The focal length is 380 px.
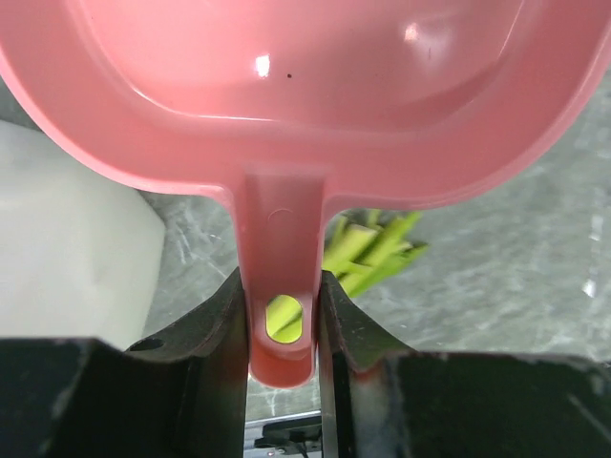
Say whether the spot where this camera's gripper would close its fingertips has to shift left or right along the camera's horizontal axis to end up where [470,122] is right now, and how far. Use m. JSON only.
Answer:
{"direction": "right", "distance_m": 0.054}

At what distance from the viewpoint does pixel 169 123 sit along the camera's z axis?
11.5cm

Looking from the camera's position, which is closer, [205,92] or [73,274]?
[205,92]

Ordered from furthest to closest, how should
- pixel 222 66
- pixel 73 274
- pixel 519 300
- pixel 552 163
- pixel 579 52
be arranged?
1. pixel 519 300
2. pixel 552 163
3. pixel 73 274
4. pixel 222 66
5. pixel 579 52

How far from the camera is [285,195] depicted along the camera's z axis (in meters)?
0.11

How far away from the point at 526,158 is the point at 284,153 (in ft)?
0.21

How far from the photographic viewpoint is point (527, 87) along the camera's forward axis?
0.316 feet

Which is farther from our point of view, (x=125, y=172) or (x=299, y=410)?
(x=299, y=410)

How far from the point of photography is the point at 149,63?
0.11 meters

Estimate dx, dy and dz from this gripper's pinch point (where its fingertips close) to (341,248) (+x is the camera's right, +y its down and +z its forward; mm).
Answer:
(30, -6, 96)

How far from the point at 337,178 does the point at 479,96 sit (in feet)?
0.17

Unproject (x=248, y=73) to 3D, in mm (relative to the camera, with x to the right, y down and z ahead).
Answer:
(-17, -49, 116)

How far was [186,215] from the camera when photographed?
26.1 cm

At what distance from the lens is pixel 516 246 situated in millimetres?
268

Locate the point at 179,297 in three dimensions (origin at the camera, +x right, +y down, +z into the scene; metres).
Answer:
(-0.106, 0.056, 0.315)

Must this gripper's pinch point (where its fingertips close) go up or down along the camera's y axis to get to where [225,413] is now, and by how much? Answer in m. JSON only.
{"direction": "down", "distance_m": 0.024}

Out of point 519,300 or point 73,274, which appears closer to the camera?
point 73,274

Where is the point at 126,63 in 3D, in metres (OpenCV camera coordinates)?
(-0.055, -0.052, 0.114)

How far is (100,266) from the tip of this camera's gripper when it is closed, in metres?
0.11

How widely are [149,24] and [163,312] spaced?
0.27 m

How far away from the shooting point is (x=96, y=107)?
0.10 metres

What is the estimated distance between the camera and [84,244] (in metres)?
0.19

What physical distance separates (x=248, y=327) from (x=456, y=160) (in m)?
0.08

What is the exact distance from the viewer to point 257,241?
0.11 m

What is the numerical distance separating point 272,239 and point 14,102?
0.669ft

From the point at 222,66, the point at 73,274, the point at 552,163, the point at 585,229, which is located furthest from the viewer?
the point at 585,229

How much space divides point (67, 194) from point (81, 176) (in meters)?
0.02
